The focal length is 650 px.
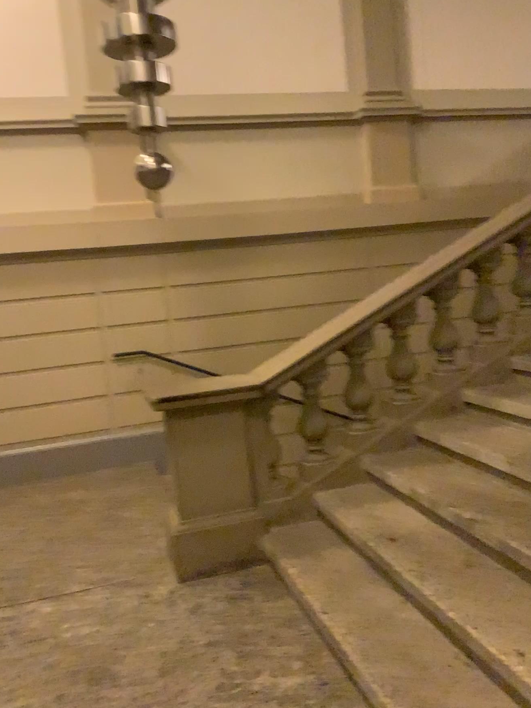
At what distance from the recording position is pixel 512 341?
3.94m

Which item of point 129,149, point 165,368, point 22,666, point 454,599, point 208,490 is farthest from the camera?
point 165,368

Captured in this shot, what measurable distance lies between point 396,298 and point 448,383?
0.62m

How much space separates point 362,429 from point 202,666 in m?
1.62

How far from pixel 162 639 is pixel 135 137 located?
2.34 m

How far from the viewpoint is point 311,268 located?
146 inches

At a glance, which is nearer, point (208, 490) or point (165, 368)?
point (208, 490)

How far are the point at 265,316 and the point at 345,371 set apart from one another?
1.81 feet

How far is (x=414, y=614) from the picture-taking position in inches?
97.2

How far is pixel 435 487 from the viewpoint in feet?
10.1

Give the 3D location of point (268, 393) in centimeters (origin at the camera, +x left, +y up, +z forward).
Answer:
(-2, -21, 351)

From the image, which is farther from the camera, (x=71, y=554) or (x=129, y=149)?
(x=71, y=554)

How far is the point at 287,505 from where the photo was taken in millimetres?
3593

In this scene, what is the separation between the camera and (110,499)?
468 cm

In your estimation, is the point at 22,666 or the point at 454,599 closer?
the point at 454,599

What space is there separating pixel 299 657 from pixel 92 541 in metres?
1.82

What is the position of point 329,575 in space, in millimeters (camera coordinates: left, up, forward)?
(-285, -981, 2896)

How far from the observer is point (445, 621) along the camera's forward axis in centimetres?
222

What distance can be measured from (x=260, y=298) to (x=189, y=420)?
2.72 ft

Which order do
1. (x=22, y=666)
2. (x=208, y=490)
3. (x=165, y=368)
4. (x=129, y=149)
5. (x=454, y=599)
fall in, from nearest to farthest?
(x=454, y=599), (x=22, y=666), (x=129, y=149), (x=208, y=490), (x=165, y=368)

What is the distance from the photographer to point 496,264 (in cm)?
396

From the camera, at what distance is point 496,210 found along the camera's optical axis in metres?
3.81

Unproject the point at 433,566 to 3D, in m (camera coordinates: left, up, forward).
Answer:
(-0.66, -0.84, 2.57)
